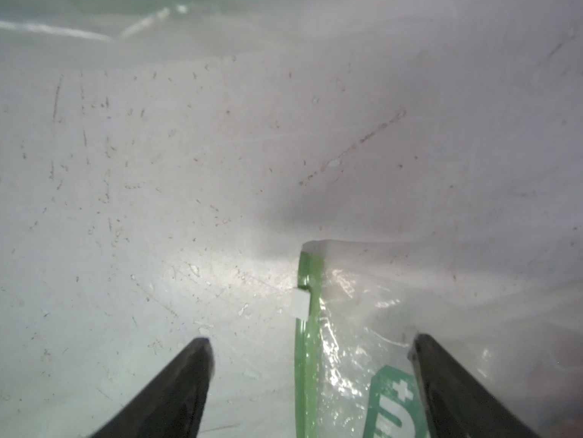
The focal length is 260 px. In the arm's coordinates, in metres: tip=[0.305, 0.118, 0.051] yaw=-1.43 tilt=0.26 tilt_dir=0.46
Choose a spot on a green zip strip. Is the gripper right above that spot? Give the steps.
Green zip strip: at (311, 263)
Going straight down, the gripper lands at: (316, 293)
Error right in the picture ≈ -0.002 m
Error up in the picture ≈ 0.015 m
Picture right, in the arm's axes = (cos(yaw), sin(yaw)) = (cos(-1.43), sin(-1.43)) = (0.140, -0.990)
Picture up, in the arm's axes = (-sin(yaw), cos(yaw)) = (0.990, 0.140)
Move = error right × picture right + error up × picture up = -0.002 × (0.140, -0.990) + 0.015 × (0.990, 0.140) = (0.015, 0.004) m
New position = tip + move = (0.305, 0.118) + (0.015, 0.004) = (0.320, 0.122) m
Length of the move = √(0.015² + 0.004²) = 0.016 m
Lined up (within 0.02 m)? 0.016 < 0.02, so yes
